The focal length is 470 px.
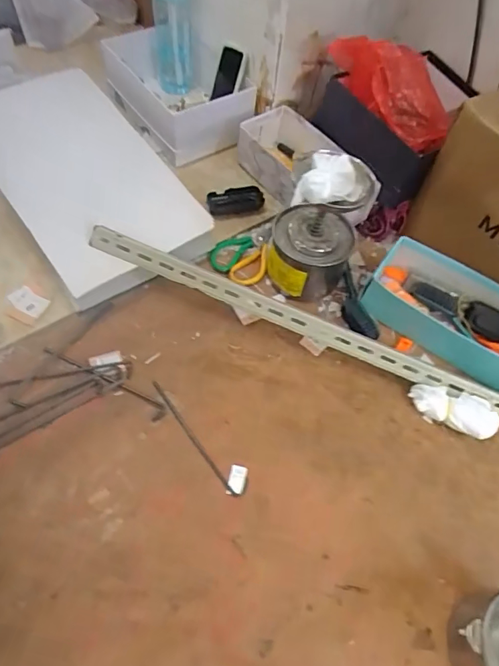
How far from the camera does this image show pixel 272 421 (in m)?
0.75

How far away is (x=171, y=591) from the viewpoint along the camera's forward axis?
24.25 inches

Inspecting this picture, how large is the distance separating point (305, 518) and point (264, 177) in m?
0.66

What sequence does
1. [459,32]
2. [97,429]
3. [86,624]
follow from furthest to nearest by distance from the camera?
[459,32]
[97,429]
[86,624]

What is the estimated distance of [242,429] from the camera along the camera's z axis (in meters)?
0.74

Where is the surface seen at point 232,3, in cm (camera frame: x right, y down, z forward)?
(-3.3, -66.0, 92.0)

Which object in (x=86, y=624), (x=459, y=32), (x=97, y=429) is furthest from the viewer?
(x=459, y=32)

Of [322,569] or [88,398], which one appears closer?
[322,569]

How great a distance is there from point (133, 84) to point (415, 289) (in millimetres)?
716

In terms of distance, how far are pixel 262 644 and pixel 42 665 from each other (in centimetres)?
25.8

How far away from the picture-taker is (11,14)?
3.643 ft

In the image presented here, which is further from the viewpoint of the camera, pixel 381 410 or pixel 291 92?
pixel 291 92

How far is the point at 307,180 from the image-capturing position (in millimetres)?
627

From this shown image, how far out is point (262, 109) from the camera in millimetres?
976

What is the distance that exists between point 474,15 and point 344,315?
716 mm

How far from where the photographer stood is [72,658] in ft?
1.89

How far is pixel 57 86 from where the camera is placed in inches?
39.67

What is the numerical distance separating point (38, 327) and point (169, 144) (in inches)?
18.16

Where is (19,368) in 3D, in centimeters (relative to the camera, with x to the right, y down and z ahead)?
(-35.3, 5.4, 73.2)

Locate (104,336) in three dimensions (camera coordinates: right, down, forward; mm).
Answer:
(-236, 5, 772)

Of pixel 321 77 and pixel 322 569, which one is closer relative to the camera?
pixel 322 569

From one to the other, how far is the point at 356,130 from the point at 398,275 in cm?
29.1

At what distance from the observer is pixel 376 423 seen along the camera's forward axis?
742mm
